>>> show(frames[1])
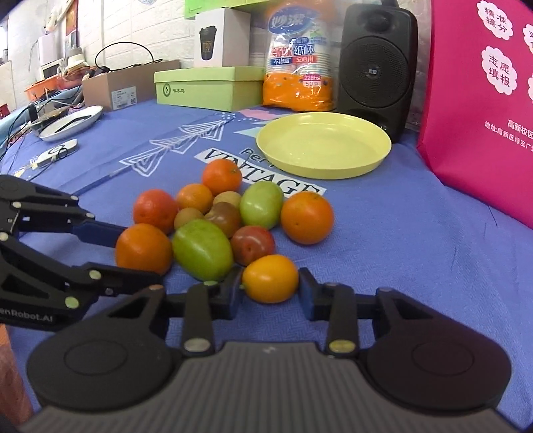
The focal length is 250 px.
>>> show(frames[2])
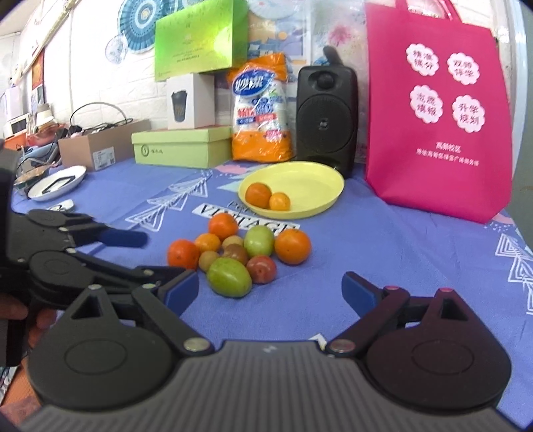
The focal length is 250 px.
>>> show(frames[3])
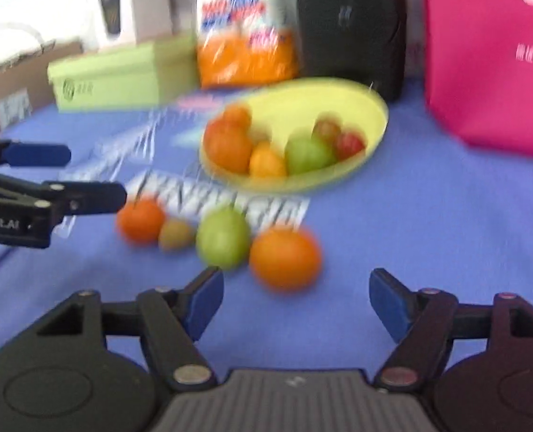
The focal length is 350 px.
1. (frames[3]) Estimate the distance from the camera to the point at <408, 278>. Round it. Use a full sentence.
The photo places the point at <408, 278> at a depth of 20 cm.
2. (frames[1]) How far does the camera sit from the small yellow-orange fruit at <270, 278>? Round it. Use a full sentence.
The camera depth at the small yellow-orange fruit at <270, 278> is 12 cm.
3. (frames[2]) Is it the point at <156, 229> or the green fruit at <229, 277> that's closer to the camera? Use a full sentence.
For the point at <156, 229> versus the green fruit at <229, 277>, closer to the camera is the green fruit at <229, 277>.
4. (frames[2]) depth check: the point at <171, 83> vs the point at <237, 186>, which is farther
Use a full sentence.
Of the pair the point at <171, 83> and the point at <237, 186>, the one farther out is the point at <171, 83>.
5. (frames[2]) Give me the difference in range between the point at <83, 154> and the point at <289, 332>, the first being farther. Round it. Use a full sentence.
Relative to the camera, the point at <83, 154> is deeper than the point at <289, 332> by 41 cm.
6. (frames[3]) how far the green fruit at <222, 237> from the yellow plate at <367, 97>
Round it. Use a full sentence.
The estimated distance from the yellow plate at <367, 97> to the green fruit at <222, 237> is 23 cm.
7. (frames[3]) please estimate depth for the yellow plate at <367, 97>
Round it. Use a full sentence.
The yellow plate at <367, 97> has a depth from the camera of 35 cm.
